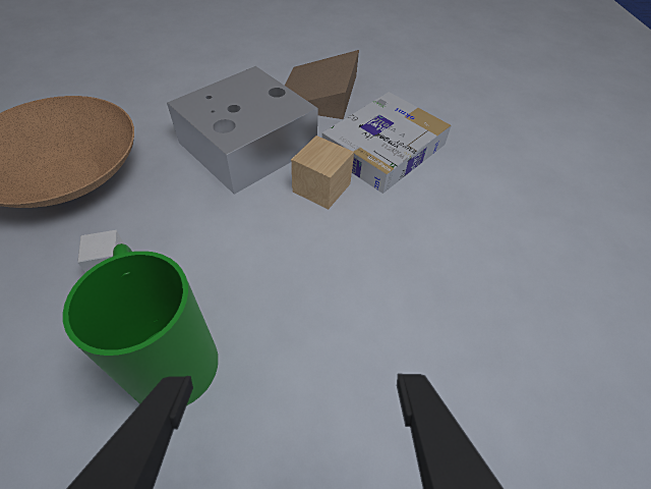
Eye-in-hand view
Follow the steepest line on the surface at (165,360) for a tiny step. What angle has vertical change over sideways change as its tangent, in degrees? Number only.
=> 90
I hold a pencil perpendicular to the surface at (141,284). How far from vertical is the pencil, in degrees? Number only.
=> 90
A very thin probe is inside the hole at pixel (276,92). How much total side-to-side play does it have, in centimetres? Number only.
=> 2
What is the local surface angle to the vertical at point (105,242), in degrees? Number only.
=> 90
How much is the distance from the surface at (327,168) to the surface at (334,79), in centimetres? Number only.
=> 19
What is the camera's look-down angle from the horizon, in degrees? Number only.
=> 52
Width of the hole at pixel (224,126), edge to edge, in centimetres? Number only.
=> 2
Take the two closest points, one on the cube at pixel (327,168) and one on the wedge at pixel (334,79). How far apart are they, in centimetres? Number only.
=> 10
